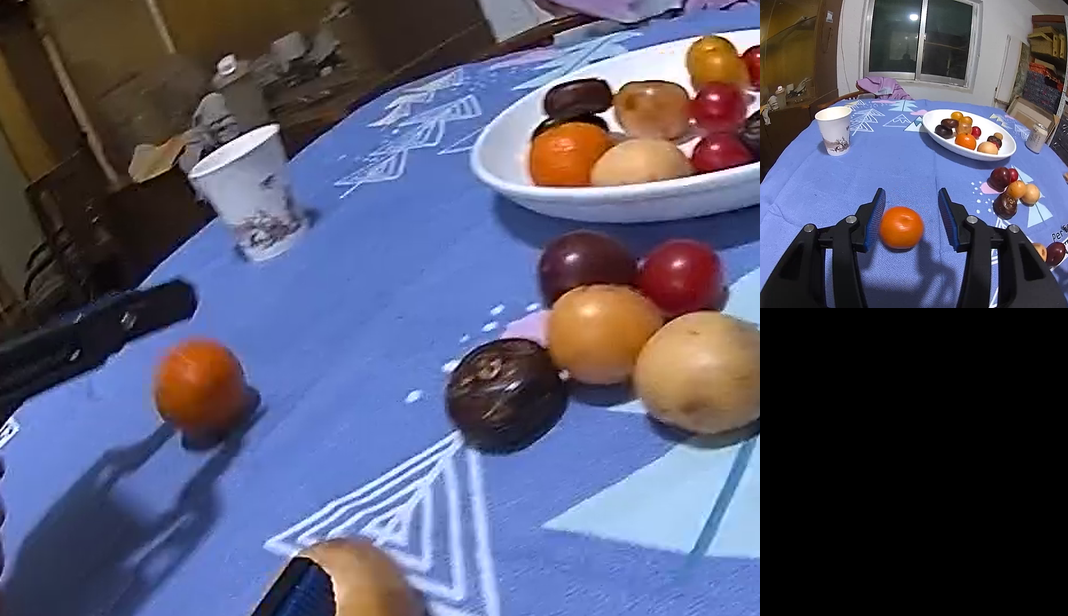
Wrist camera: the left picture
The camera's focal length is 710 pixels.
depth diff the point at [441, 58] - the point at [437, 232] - 1.049 m.
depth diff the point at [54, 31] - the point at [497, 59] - 1.225 m.
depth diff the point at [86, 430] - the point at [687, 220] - 0.121 m.
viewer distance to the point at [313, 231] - 0.533 m.
